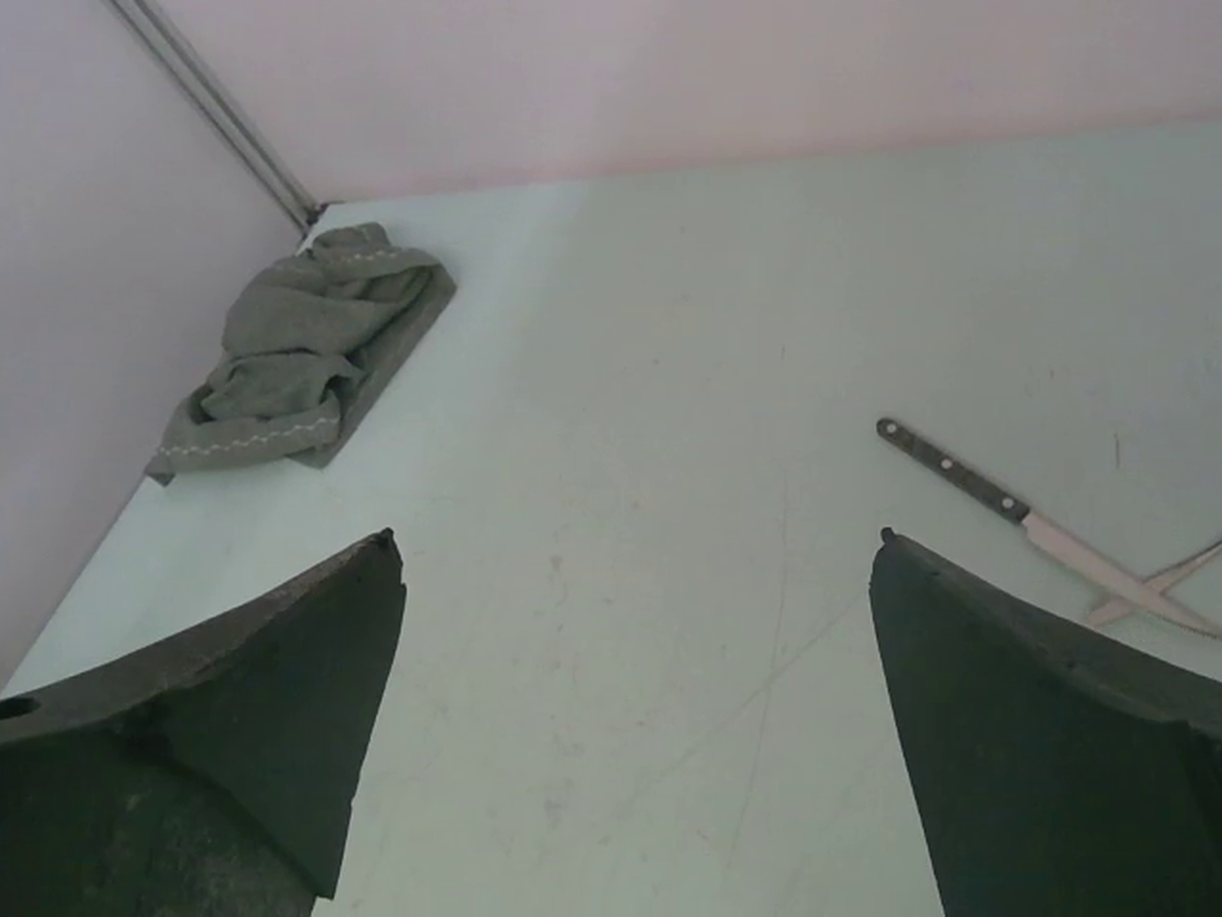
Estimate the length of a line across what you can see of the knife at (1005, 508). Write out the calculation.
Physical span ≈ 22.0 cm
Edges: (877, 426), (1203, 635)
Span in the image = √((1203 - 877)² + (635 - 426)²) = 387 px
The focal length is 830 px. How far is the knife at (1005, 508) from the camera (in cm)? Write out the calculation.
Depth = focal length · physical span / span in the image = 830 · 22.0 / 387 = 47.2 cm
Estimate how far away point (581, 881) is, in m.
0.465
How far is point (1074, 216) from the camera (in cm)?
61.2
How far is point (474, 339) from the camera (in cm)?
76.8
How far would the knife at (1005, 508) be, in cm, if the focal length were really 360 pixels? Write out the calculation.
Depth = focal length · physical span / span in the image = 360 · 22.0 / 387 = 20.5 cm
